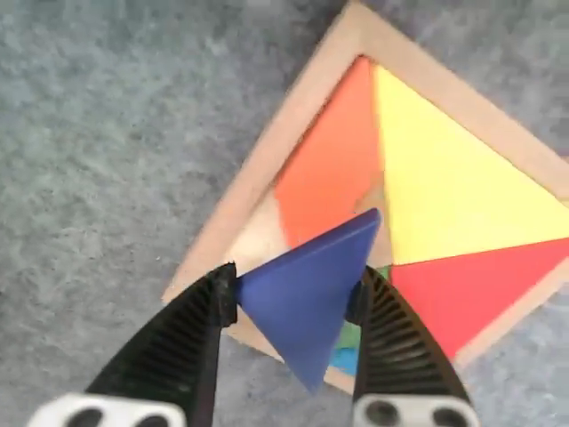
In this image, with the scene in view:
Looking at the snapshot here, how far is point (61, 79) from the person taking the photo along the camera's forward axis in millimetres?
127

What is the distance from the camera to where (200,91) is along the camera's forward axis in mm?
132

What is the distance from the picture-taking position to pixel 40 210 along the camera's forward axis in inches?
5.83

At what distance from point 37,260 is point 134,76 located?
8.4cm

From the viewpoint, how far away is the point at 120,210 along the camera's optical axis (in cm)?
14.9

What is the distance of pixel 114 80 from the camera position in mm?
128

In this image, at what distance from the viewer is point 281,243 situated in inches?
6.31

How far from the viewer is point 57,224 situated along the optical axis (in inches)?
5.94

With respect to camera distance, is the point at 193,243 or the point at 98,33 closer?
the point at 98,33

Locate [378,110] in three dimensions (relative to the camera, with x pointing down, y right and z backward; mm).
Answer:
(-32, 32, -133)

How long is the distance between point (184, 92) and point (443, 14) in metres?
0.085

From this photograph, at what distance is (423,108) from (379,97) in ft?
0.052

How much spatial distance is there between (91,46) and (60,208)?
0.060 m

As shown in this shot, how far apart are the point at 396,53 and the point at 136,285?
131 mm

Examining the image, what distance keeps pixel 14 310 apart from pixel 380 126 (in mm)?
164

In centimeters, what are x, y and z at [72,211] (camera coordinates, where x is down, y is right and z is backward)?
(0.1, -7.6, -14.9)

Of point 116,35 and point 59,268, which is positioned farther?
point 59,268

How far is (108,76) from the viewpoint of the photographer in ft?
0.416

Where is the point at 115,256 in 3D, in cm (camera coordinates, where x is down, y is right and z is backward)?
(1.9, -6.5, -15.9)

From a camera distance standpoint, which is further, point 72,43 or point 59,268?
point 59,268

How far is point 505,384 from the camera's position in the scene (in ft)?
0.695
